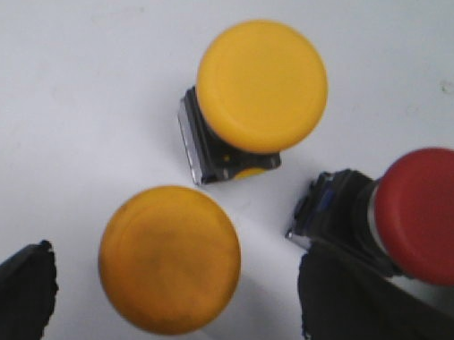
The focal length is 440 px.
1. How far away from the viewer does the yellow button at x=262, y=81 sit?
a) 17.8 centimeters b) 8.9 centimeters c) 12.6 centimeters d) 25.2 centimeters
c) 12.6 centimeters
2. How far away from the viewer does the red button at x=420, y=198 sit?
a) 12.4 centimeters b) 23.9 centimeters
a) 12.4 centimeters
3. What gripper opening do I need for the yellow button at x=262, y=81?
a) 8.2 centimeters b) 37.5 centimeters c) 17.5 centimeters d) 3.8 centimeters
d) 3.8 centimeters
